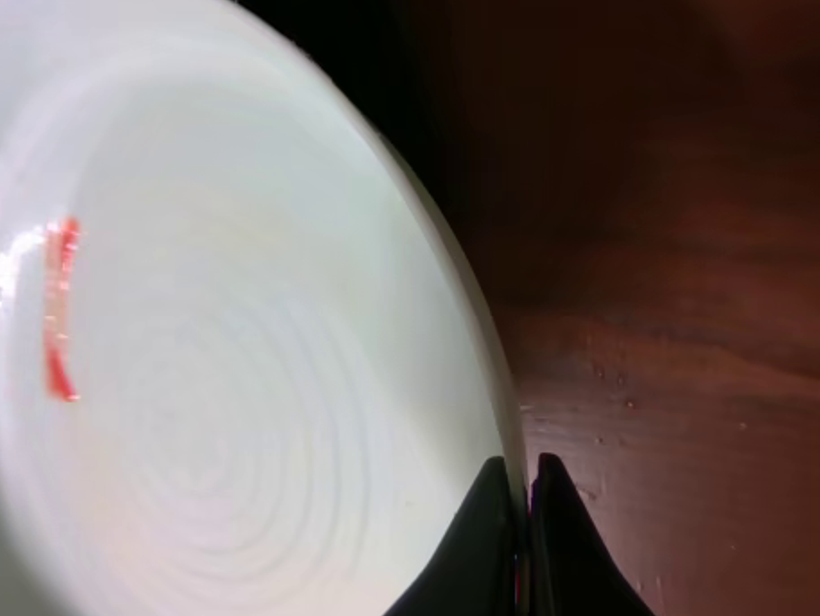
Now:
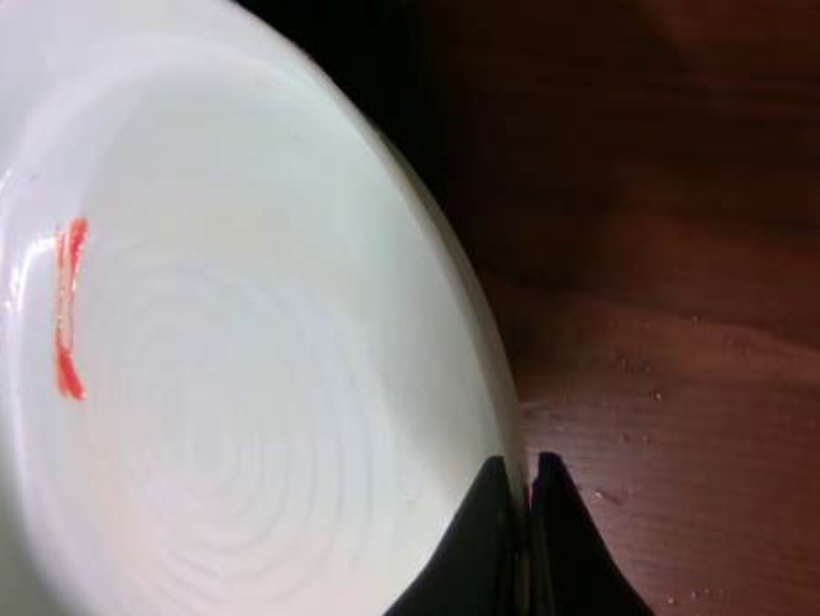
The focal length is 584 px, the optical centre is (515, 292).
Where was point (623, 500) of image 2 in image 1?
[597, 496]
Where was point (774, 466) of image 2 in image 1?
[731, 469]
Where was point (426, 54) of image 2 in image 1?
[432, 101]
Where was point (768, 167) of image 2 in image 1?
[728, 205]
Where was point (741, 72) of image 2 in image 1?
[705, 121]
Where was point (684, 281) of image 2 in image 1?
[653, 303]
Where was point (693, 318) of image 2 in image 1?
[661, 336]
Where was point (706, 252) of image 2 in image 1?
[672, 278]
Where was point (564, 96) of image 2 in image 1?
[550, 139]
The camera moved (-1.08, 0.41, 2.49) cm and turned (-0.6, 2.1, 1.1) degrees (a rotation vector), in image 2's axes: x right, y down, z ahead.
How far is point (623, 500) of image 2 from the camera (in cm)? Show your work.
Match in image 1: (597, 496)
Lens distortion: small
With the camera's turn undone = (597, 496) rotated by (0.6, -2.1, -1.1) degrees = (579, 487)
Disparity in x = 579 - 623 = -44 px
Pixels from centre = 579 - 515 = 64 px
Depth = (focal length * move right - pixels from centre * move ahead) / disparity = (584 * (-1.08) - 64 * 2.49) / (-44) = (-630.72 - 159.36) / (-44) = -790.08 / (-44) = 18.0 cm
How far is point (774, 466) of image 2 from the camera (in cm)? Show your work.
Match in image 1: (731, 469)
Lens distortion: small
With the camera's turn undone = (731, 469) rotated by (0.6, -2.1, -1.1) degrees = (710, 456)
Disparity in x = 710 - 774 = -64 px
Pixels from centre = 710 - 515 = 195 px
Depth = (focal length * move right - pixels from centre * move ahead) / disparity = (584 * (-1.08) - 195 * 2.49) / (-64) = (-630.72 - 485.55) / (-64) = -1116.27 / (-64) = 17.4 cm
